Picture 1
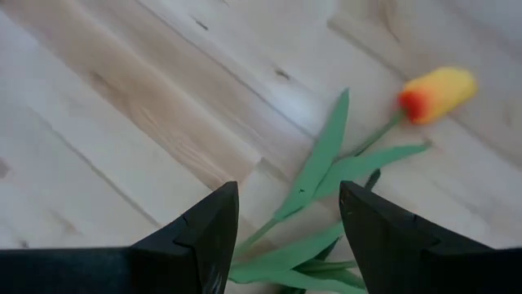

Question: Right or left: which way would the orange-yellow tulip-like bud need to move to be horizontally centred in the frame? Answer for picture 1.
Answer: Left.

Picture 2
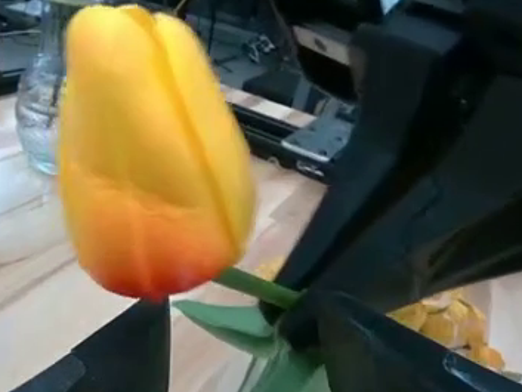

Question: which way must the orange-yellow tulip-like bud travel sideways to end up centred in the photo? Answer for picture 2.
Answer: Right.

